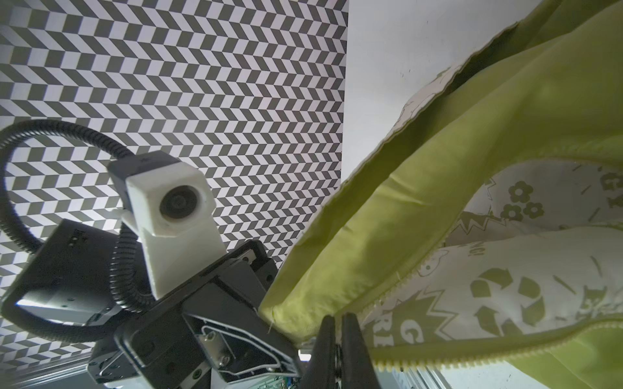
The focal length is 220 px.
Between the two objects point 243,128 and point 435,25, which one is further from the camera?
point 243,128

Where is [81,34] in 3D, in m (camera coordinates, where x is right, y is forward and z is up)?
(-0.430, 0.385, 0.275)

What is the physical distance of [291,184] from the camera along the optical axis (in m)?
0.65

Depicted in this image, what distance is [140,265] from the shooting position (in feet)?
0.48

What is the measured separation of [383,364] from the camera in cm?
10.1

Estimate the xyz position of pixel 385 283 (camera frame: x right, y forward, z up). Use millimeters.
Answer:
(28, 104, -37)

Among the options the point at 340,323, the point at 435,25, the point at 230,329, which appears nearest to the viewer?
the point at 340,323

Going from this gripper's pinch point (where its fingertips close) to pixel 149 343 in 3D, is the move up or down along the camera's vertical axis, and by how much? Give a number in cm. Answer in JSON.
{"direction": "down", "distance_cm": 2.7}

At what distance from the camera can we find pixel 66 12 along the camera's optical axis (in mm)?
368

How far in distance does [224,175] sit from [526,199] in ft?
1.93

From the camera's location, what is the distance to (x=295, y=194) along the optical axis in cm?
66.7

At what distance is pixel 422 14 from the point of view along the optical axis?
27.6 cm

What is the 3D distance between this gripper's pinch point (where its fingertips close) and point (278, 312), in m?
0.03

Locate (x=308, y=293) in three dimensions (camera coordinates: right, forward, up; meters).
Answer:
(-0.008, 0.105, -0.042)

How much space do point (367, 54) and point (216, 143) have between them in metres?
0.39

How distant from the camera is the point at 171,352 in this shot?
0.447 feet

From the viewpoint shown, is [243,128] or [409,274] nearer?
[409,274]

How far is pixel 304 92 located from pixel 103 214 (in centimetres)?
56.3

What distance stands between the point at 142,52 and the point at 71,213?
0.38m

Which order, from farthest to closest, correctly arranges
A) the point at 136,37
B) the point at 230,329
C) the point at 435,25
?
the point at 136,37 → the point at 435,25 → the point at 230,329

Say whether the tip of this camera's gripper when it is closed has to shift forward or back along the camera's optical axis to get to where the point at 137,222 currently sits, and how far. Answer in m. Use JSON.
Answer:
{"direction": "forward", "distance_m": 0.025}

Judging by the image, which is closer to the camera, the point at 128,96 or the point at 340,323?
the point at 340,323

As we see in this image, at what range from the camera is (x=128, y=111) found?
0.45 meters

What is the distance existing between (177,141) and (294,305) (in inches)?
21.39

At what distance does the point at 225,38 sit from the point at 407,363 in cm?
58.8

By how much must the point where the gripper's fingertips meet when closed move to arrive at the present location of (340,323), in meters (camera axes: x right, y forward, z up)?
(0.008, 0.006, -0.002)

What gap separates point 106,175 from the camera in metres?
0.49
